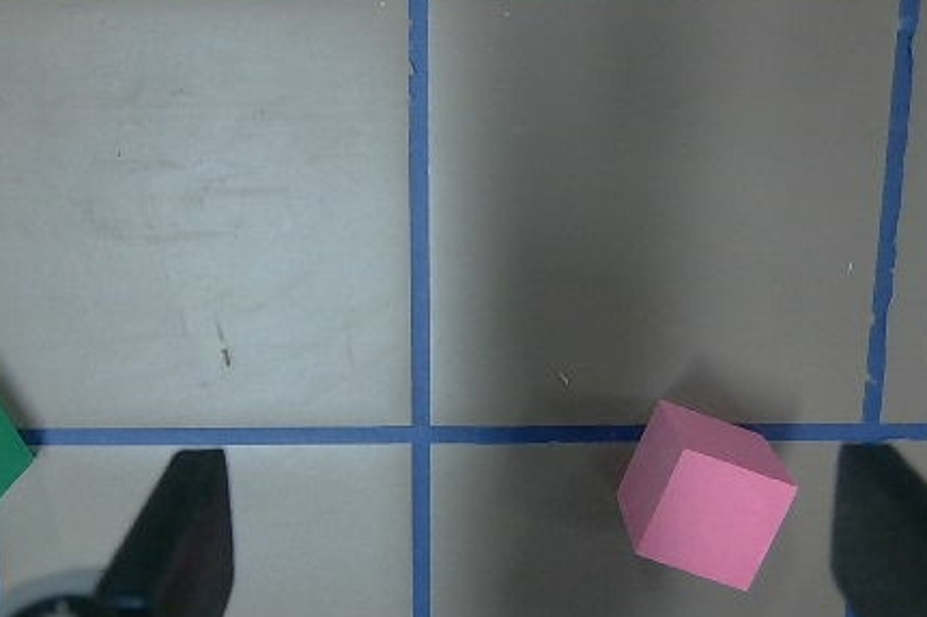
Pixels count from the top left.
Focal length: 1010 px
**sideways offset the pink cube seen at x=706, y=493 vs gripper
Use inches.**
right by 3.9

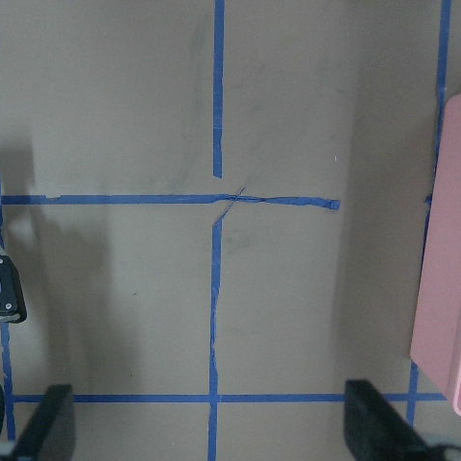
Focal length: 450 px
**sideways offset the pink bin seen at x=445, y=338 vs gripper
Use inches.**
right by 10.1

